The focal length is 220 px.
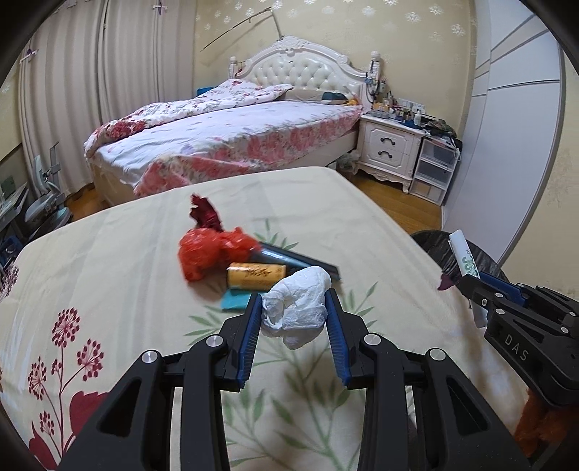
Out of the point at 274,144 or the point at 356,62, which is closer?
the point at 274,144

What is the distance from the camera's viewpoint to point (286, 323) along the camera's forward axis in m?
0.101

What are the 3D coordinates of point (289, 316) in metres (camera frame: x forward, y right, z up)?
(0.101, -0.001, -0.035)

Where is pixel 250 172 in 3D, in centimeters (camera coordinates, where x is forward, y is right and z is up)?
(73.9, -14.8, 24.9)

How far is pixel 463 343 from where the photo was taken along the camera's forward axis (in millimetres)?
147

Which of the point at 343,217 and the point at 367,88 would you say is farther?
the point at 367,88

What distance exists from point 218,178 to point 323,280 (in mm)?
609

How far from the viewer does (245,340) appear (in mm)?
78

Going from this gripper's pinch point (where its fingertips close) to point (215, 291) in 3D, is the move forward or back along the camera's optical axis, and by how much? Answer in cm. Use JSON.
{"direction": "forward", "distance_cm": 6.5}

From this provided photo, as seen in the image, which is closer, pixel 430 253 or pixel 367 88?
pixel 430 253

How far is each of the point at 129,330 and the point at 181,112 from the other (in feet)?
4.589

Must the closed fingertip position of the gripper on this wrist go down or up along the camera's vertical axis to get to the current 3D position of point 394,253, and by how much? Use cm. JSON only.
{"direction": "up", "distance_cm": 2.3}

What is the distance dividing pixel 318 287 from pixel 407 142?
1.797 meters

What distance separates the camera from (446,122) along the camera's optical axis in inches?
56.50

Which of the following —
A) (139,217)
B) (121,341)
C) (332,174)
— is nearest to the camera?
(121,341)

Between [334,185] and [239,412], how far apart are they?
335 mm

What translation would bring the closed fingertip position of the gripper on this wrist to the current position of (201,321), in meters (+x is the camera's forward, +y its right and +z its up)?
(0.040, -0.078, -0.032)

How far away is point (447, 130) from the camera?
1.296 metres

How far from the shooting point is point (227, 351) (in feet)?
0.236

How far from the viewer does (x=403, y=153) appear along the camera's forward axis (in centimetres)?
151.8

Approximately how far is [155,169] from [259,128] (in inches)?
19.03

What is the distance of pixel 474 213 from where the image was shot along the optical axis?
2.435 feet

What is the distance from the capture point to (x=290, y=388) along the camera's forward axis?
5.20 inches

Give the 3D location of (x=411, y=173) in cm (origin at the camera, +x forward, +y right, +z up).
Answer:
(157.6, 98.2, 58.1)

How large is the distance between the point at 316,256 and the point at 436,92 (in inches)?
85.36

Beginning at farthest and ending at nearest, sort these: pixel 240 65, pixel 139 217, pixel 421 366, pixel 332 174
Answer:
pixel 240 65 → pixel 332 174 → pixel 139 217 → pixel 421 366

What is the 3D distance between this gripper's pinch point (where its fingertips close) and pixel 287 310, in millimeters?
27
